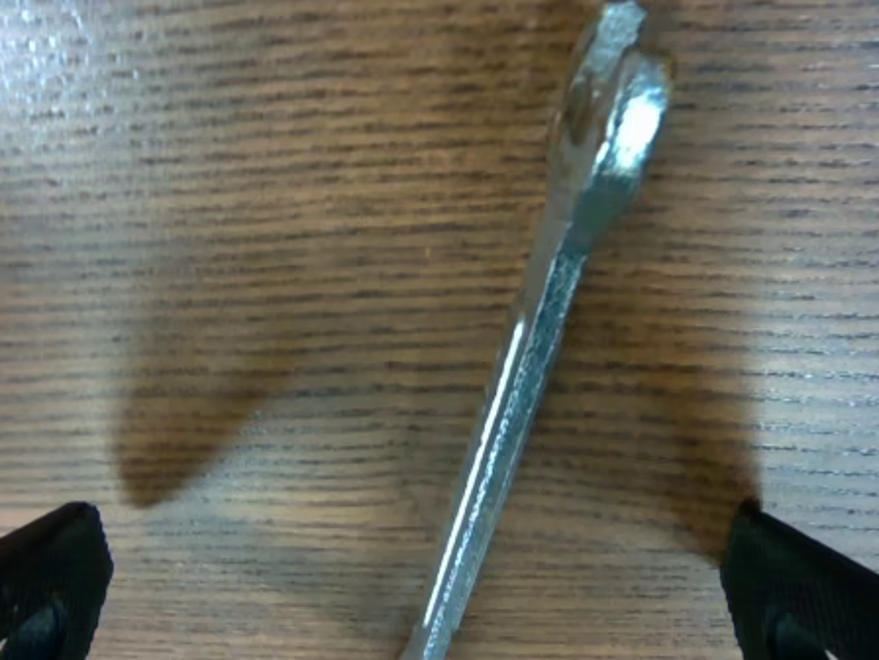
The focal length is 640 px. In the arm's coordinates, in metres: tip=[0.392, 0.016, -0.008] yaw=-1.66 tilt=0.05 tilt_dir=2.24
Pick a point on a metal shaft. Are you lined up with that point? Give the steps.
Metal shaft: at (609, 116)
Going straight down, the gripper lands at: (414, 510)
Error right in the picture ≈ 0.021 m
Error up in the picture ≈ 0.061 m
Picture right, in the arm's axes = (cos(yaw), sin(yaw)) = (cos(-1.66), sin(-1.66)) = (-0.089, -0.996)
Picture up, in the arm's axes = (-sin(yaw), cos(yaw)) = (0.996, -0.089)
Move = error right × picture right + error up × picture up = 0.021 × (-0.089, -0.996) + 0.061 × (0.996, -0.089) = (0.059, -0.026) m
Goal = tip + move = (0.392, 0.016) + (0.059, -0.026) = (0.451, -0.010) m
Length of the move = √(0.059² + (-0.026)²) = 0.064 m
Lined up (within 0.02 m)? 0.064 ≥ 0.02, so no
